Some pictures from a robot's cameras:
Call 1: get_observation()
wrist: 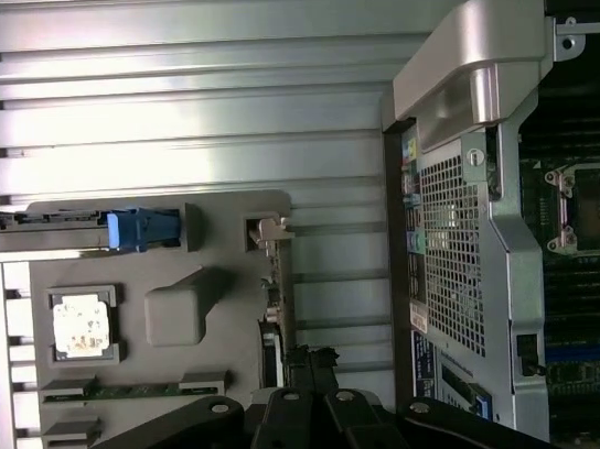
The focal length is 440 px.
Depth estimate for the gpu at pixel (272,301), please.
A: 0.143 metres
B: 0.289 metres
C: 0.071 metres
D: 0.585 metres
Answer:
B
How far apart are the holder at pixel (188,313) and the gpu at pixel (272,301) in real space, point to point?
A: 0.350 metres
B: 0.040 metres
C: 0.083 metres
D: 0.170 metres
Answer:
C
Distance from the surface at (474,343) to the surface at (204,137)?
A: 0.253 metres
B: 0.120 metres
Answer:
A
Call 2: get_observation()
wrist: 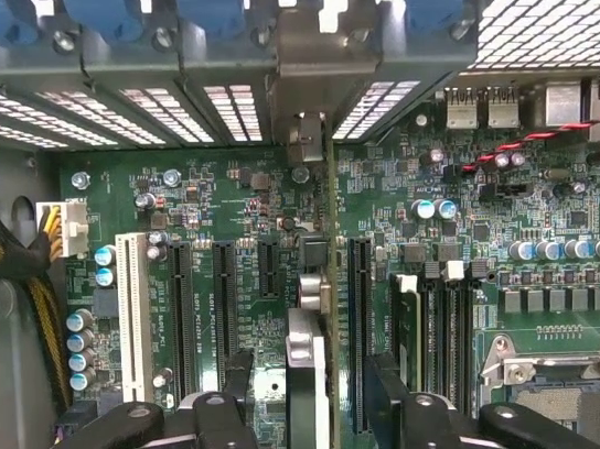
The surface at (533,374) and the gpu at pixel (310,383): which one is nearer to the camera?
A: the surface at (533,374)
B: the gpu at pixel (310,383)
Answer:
B
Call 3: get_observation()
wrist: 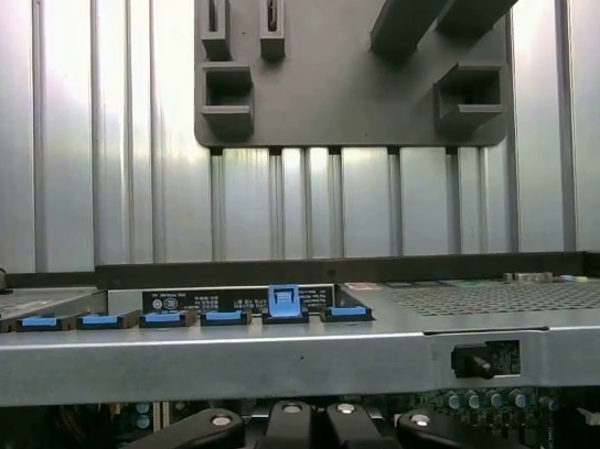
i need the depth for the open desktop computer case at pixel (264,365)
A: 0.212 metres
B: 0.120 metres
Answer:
B
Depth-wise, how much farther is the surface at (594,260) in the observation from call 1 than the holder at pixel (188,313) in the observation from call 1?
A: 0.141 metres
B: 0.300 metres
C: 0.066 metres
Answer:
A
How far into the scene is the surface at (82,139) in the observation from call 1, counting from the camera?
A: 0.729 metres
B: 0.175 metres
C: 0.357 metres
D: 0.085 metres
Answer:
C
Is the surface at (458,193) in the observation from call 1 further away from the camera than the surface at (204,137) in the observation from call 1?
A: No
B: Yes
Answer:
A
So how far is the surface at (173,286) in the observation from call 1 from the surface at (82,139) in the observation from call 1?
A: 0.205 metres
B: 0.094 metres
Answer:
A
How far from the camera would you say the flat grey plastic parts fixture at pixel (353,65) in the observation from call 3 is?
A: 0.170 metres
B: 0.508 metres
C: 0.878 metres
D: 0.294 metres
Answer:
D
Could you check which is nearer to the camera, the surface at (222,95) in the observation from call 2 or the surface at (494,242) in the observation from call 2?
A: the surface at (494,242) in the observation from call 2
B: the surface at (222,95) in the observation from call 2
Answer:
B
